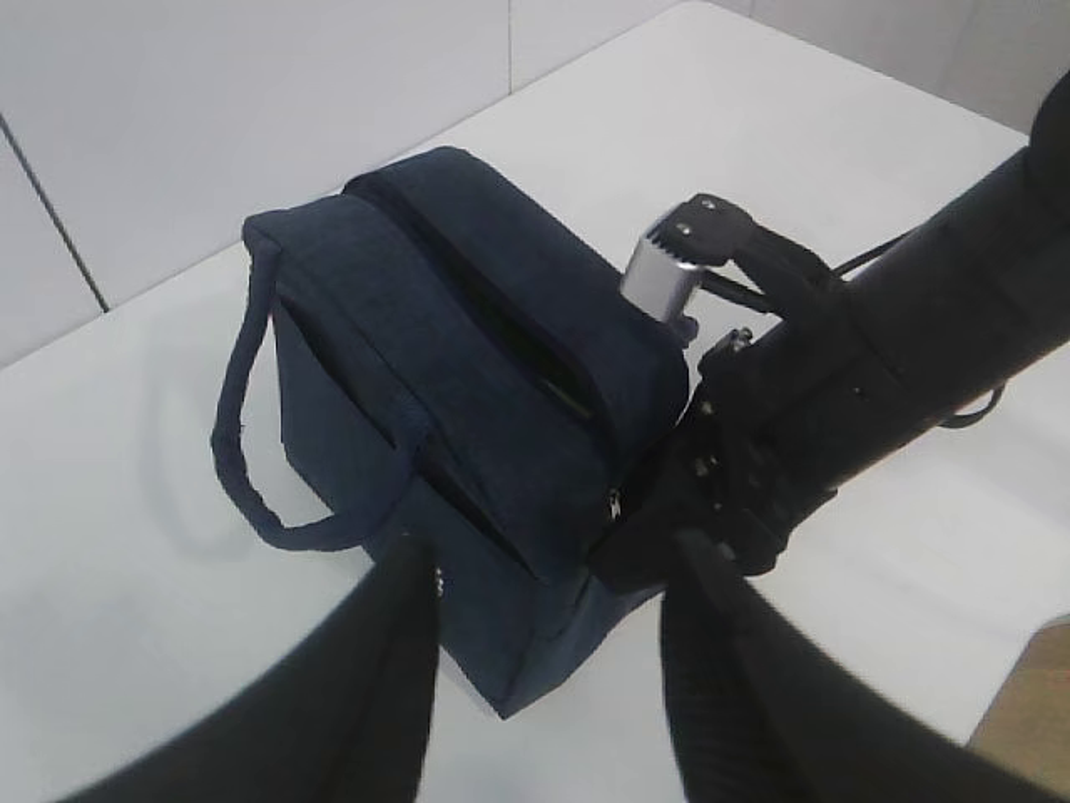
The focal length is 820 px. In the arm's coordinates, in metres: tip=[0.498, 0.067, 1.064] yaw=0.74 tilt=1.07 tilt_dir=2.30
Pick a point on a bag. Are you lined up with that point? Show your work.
Bag: at (549, 562)
Where the gripper would land if lowered straight down: below the image
Offset right in the image ≈ 0.004 m
Offset up in the image ≈ 0.091 m
Image right, in the arm's axes = (cos(yaw), sin(yaw)) = (cos(0.74), sin(0.74)) = (0.738, 0.674)
Image up, in the arm's axes = (-sin(yaw), cos(yaw)) = (-0.674, 0.738)
Move = offset right · image right + offset up · image up = 0.004 · (0.738, 0.674) + 0.091 · (-0.674, 0.738) = (-0.058, 0.070) m
Goal = tip + move = (0.498, 0.067) + (-0.058, 0.070) = (0.440, 0.137) m
Distance to move = √((-0.058)² + 0.070²) = 0.091 m
Lined up (within 0.02 m)? 0.091 ≥ 0.02, so no
